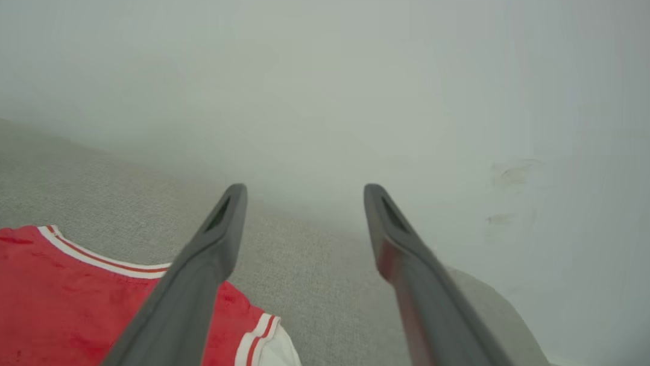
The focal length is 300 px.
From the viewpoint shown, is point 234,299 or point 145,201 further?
point 145,201

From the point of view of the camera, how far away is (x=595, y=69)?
0.461 m

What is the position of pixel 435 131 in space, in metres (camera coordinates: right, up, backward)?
(0.194, 0.092, -0.529)

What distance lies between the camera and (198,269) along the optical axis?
0.075 m

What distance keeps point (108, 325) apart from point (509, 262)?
2.255 feet

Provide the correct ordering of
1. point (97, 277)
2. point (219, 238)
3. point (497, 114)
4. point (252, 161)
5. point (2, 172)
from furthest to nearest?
1. point (252, 161)
2. point (497, 114)
3. point (2, 172)
4. point (97, 277)
5. point (219, 238)

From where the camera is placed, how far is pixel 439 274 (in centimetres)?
7.3

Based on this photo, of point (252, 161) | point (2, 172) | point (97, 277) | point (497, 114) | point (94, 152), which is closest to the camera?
point (97, 277)

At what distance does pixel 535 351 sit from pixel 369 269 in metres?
0.214

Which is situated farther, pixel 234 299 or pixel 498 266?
pixel 498 266

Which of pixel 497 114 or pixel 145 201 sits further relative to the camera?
pixel 497 114

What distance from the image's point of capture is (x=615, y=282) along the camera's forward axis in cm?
61.8

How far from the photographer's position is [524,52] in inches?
18.21

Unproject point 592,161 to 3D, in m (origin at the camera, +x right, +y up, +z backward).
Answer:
(0.459, 0.036, -0.520)

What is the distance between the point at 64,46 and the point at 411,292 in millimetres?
796

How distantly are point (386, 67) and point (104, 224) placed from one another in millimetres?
460

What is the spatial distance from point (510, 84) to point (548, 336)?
602 millimetres

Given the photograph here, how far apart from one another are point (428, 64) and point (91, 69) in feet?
2.162

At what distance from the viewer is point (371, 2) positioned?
45.6 centimetres

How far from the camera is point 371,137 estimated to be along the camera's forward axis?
54.7cm

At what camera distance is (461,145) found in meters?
0.534

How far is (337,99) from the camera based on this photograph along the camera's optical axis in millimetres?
525

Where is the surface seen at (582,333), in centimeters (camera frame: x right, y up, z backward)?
(58.5, -34.2, -68.6)
